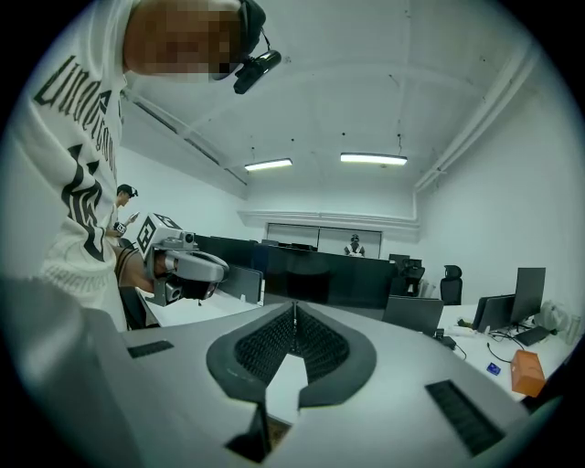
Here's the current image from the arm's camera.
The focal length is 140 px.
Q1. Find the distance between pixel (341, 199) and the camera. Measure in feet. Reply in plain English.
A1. 12.1 feet, roughly.

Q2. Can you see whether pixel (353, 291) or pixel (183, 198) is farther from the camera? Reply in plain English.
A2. Pixel (183, 198) is more distant.

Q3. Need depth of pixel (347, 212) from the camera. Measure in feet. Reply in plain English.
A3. It's about 10.8 feet away.

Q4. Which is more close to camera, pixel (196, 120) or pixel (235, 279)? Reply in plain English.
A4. It's pixel (235, 279).

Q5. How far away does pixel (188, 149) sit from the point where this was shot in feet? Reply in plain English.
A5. Pixel (188, 149) sits about 8.6 feet away.

